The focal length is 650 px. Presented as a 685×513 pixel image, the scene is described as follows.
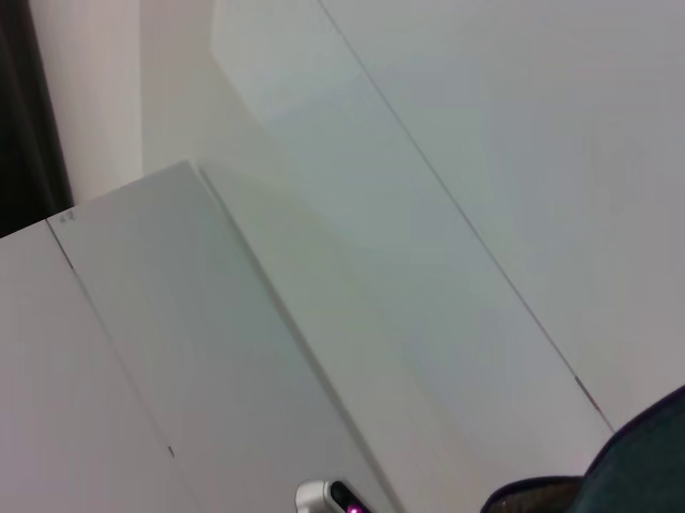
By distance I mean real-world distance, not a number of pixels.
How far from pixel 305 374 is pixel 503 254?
2.905ft

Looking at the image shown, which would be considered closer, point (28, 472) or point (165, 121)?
point (28, 472)

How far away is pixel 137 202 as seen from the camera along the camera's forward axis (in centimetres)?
165.1

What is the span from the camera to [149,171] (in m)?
2.174

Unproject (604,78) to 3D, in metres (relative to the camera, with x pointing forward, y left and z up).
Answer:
(0.563, -0.219, 0.155)

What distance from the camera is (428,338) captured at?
102.7 cm

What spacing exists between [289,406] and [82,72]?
5.408ft

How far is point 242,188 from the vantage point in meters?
1.480

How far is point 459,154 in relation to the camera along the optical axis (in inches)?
30.11

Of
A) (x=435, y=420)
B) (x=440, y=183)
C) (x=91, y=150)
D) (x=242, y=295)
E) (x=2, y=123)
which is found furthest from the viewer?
(x=2, y=123)

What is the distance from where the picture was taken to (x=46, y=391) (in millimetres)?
1488

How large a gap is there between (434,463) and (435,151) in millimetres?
673

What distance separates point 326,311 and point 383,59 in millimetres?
666

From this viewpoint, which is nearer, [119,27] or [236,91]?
[236,91]

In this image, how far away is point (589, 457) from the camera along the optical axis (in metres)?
0.810

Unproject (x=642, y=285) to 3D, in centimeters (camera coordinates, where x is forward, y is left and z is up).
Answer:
(62.5, -28.0, -2.6)

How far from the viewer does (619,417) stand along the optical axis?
0.732 meters

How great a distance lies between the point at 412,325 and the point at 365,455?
58.2 cm

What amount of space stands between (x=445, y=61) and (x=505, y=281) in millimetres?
273

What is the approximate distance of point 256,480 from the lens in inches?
58.31

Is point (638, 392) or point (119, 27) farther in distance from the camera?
point (119, 27)

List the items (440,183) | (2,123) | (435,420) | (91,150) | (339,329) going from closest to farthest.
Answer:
(440,183) < (435,420) < (339,329) < (91,150) < (2,123)

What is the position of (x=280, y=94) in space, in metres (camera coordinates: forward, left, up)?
(1.089, 0.115, 0.276)
